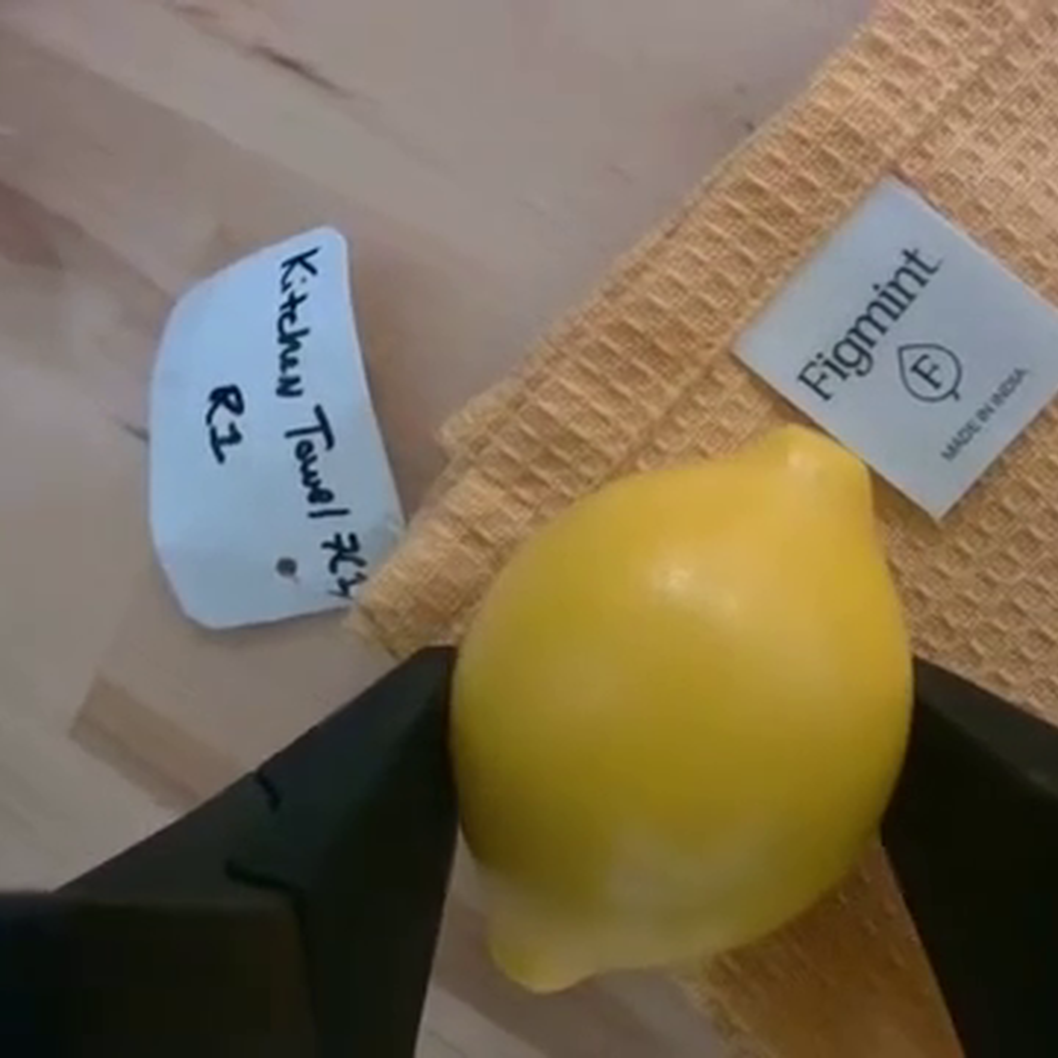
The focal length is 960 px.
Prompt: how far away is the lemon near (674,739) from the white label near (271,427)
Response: 6.9 centimeters

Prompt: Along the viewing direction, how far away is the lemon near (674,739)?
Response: 8.1 centimeters

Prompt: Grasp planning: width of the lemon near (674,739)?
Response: 4.4 centimeters

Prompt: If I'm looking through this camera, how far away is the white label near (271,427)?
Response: 12.1 centimeters

